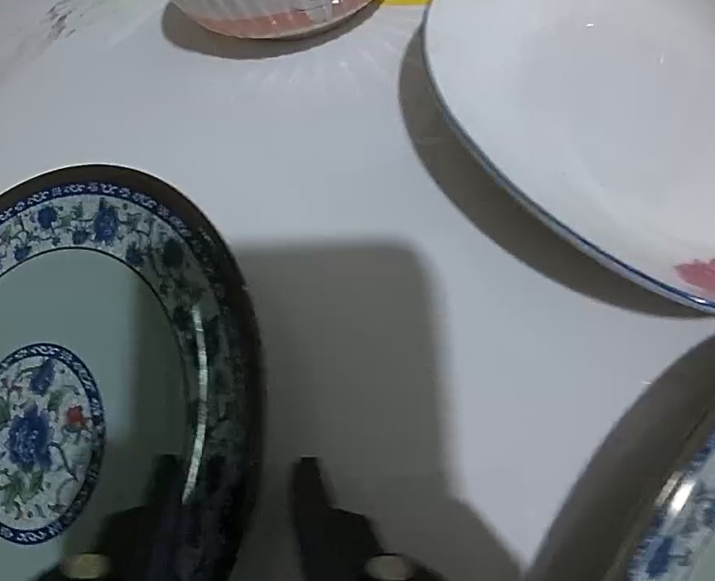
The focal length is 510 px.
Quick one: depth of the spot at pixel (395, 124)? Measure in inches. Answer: Roughly 6.8 in
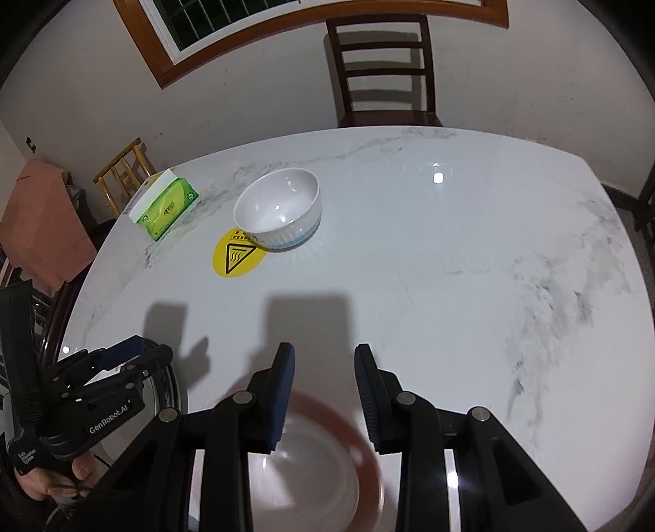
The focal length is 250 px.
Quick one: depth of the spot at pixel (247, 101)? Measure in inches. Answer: Roughly 34.4 in
